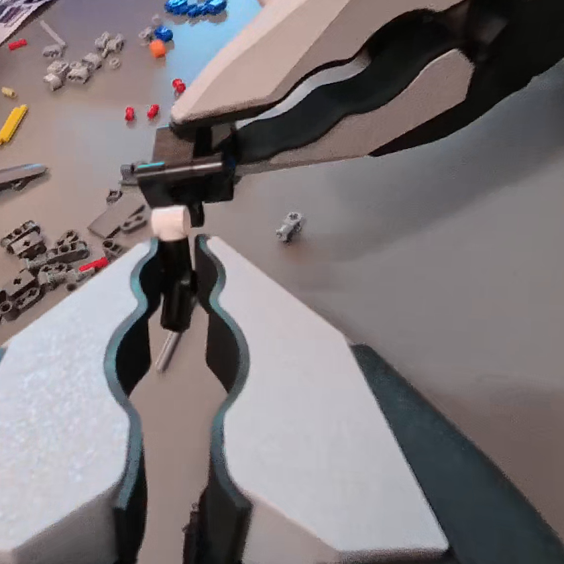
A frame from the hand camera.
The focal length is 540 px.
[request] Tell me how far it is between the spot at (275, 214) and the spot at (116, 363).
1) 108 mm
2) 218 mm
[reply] 2) 218 mm
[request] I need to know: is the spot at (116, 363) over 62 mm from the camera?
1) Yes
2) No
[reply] 1) Yes
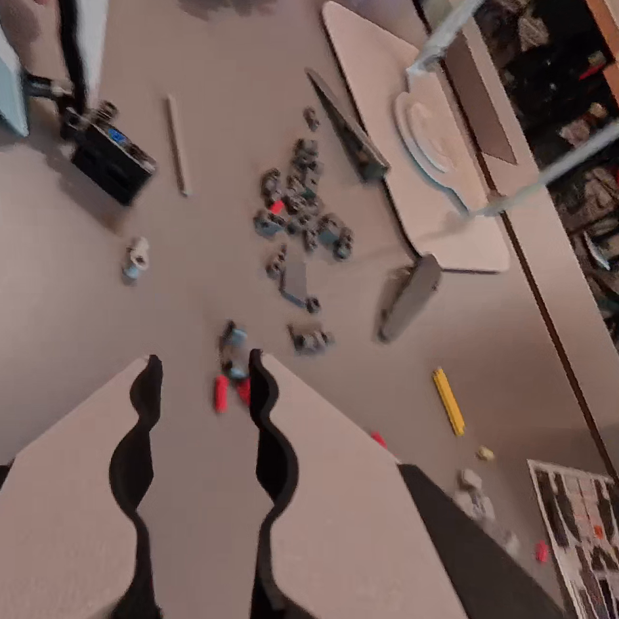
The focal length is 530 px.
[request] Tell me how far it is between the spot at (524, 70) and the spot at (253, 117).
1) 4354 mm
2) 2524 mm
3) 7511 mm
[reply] 1) 4354 mm
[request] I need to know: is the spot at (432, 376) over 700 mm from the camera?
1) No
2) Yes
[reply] 1) No
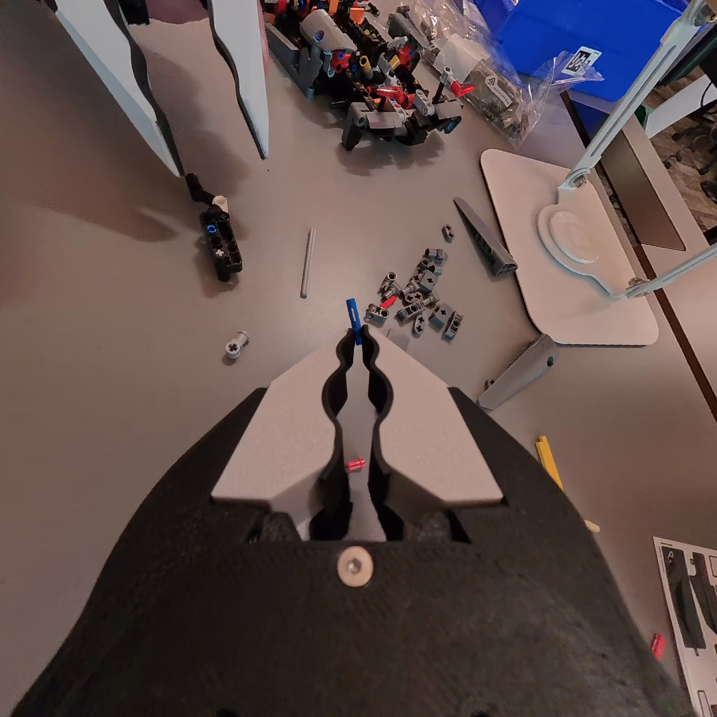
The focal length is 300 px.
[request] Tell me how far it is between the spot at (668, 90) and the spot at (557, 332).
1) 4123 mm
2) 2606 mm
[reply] 1) 4123 mm
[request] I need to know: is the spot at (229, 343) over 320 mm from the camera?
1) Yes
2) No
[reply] 2) No
